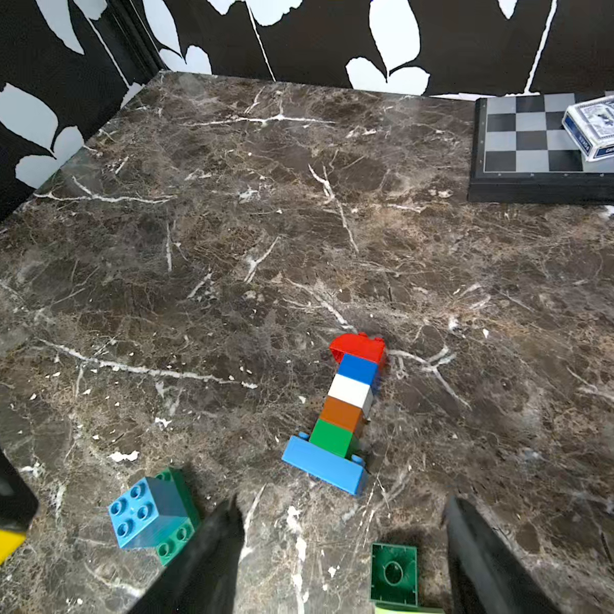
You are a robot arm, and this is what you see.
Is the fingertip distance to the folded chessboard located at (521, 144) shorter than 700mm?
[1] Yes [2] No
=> [1] Yes
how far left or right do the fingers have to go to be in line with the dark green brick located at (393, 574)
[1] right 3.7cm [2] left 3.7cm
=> [1] right 3.7cm
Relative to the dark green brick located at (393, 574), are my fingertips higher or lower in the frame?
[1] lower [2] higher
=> [2] higher
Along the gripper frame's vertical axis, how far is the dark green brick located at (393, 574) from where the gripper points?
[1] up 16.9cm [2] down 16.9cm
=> [2] down 16.9cm
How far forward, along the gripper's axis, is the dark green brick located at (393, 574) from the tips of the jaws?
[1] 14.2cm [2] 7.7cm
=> [2] 7.7cm
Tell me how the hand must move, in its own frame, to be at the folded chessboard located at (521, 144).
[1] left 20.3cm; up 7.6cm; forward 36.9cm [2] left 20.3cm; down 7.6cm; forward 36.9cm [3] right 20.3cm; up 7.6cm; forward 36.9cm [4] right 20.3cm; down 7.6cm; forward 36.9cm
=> [3] right 20.3cm; up 7.6cm; forward 36.9cm
